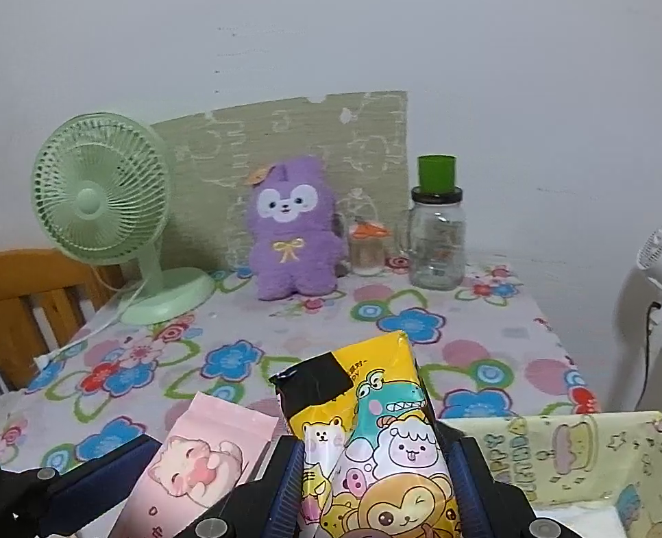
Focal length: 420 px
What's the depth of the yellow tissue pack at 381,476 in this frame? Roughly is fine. about 4 inches
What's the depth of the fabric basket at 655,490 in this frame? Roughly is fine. about 7 inches
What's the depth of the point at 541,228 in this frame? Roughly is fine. about 27 inches
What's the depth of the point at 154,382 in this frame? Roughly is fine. about 18 inches
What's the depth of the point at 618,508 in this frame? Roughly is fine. about 8 inches
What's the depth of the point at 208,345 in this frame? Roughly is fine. about 20 inches
